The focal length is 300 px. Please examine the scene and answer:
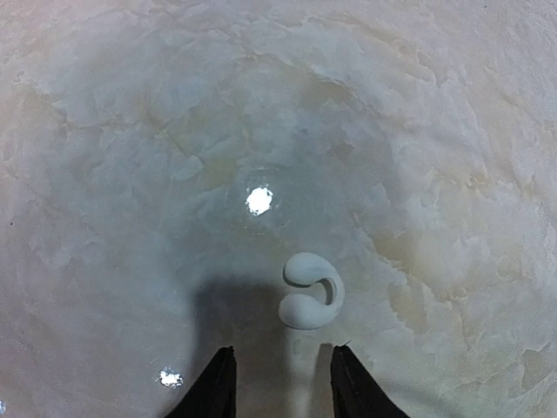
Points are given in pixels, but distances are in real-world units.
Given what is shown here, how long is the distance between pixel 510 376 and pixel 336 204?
5.55 inches

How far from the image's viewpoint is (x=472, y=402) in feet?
0.349

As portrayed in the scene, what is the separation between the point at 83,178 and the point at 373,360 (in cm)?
14.5

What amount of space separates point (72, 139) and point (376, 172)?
0.138m

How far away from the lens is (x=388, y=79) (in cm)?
13.2

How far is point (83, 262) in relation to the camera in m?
0.103

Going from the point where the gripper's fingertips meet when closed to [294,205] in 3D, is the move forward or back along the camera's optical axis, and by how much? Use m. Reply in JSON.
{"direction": "forward", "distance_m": 0.022}

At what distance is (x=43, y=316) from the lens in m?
0.096

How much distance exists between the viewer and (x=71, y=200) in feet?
0.349

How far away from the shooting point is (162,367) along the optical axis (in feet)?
0.324

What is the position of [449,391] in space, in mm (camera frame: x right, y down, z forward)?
(81, 87, 107)

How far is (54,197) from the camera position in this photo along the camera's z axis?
0.347 ft

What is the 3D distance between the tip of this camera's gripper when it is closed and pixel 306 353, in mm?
16

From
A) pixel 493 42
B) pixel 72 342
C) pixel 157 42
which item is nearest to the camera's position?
pixel 72 342

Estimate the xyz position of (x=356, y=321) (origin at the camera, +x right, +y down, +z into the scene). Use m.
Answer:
(0.030, 0.045, 0.110)

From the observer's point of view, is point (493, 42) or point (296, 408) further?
point (493, 42)

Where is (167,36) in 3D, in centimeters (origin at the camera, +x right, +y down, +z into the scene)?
(-5.7, -8.6, 12.5)

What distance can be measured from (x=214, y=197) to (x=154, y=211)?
25 mm

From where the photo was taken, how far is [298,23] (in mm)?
133

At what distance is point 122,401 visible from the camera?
93 mm

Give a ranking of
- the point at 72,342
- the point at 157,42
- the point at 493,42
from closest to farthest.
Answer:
the point at 72,342 < the point at 157,42 < the point at 493,42

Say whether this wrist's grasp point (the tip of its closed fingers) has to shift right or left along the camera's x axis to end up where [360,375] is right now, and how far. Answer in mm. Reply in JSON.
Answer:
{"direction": "right", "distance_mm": 21}

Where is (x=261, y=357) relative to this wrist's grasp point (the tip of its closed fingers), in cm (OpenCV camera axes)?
(-0.8, 0.4, 1.1)

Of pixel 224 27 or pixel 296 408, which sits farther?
pixel 224 27

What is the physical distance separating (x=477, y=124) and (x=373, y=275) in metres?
0.104

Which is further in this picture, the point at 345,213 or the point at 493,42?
the point at 493,42
